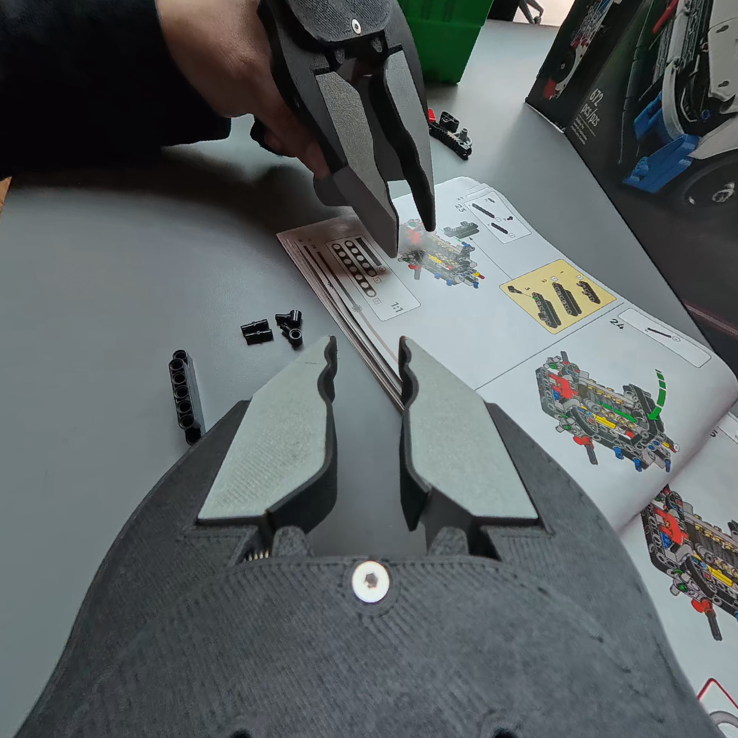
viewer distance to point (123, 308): 7.3 in
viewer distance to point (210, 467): 2.9 in
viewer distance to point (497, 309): 8.6 in
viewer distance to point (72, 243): 7.9 in
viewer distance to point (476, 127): 13.3 in
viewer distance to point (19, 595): 4.9 in
